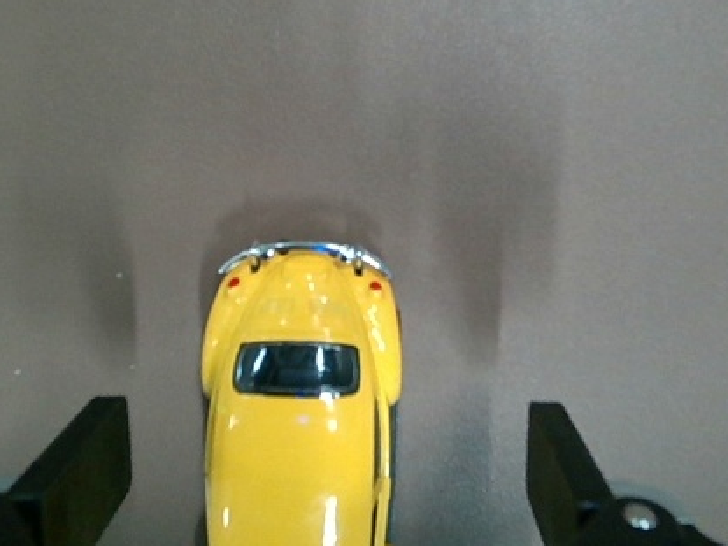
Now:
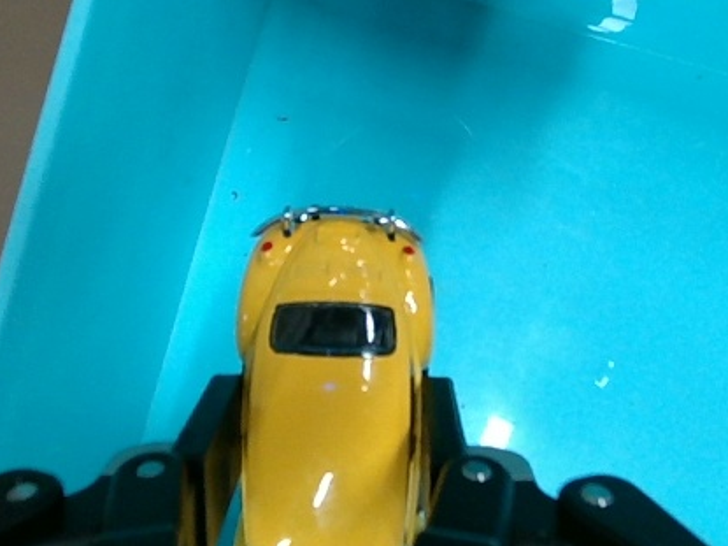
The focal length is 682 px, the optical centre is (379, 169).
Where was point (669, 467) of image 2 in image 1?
out of view
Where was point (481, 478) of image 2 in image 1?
on the gripper
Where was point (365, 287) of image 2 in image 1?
moved
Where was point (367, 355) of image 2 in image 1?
moved
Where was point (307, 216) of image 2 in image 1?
moved
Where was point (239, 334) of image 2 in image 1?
moved
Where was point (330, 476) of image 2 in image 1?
moved
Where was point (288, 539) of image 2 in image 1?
out of view
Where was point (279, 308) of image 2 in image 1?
moved
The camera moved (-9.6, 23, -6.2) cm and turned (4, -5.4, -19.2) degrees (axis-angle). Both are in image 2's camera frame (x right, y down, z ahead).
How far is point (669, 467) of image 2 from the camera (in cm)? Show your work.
Same point in image 1: out of view, so can't triangulate
Depth ≈ 22.9 cm
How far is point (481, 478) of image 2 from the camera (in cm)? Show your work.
Same point in image 1: it moves with the camera, so can't triangulate
Depth ≈ 11.3 cm
